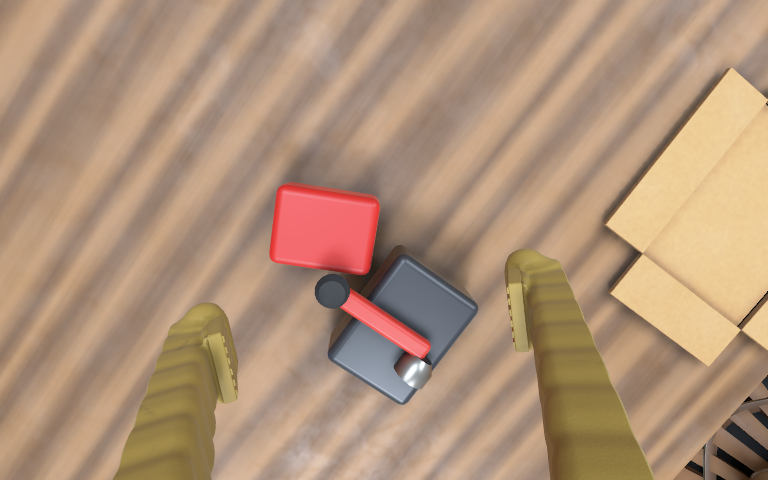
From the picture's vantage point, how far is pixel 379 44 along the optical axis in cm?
39.8

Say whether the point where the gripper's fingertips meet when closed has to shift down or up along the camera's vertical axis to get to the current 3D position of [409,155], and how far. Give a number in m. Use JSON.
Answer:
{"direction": "up", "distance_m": 0.118}

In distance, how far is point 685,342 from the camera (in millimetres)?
454

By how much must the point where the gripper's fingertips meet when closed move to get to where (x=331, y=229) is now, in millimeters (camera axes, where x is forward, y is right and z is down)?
(146, -38, -47)

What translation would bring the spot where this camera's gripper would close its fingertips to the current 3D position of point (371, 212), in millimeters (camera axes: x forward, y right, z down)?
(145, -3, -61)

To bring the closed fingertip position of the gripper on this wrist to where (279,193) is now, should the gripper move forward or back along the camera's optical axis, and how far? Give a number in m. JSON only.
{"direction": "forward", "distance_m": 0.139}

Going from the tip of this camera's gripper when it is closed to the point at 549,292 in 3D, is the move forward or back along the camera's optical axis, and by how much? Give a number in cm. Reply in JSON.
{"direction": "back", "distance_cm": 5.4}

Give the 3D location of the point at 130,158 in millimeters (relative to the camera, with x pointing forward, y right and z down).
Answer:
(406, -234, -75)

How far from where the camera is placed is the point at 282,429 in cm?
46.3

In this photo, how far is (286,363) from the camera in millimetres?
450

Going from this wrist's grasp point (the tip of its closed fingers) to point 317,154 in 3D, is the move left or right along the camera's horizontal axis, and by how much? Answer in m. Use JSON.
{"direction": "left", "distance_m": 0.055}

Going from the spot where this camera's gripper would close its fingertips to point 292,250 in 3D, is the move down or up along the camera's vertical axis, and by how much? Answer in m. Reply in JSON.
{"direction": "up", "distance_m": 0.029}

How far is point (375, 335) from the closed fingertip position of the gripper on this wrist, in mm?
164

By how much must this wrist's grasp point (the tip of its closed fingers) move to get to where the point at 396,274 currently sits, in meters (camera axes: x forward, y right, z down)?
(0.148, 0.018, -0.008)

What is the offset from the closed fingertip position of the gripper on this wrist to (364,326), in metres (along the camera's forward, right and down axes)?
(0.156, -0.010, 0.038)

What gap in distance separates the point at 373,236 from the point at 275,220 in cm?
8.5

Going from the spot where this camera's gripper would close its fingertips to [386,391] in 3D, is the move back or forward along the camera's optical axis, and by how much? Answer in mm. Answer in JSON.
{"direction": "forward", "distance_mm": 168}

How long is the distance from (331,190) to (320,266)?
67 millimetres

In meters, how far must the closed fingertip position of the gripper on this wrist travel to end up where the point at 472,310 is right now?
0.18
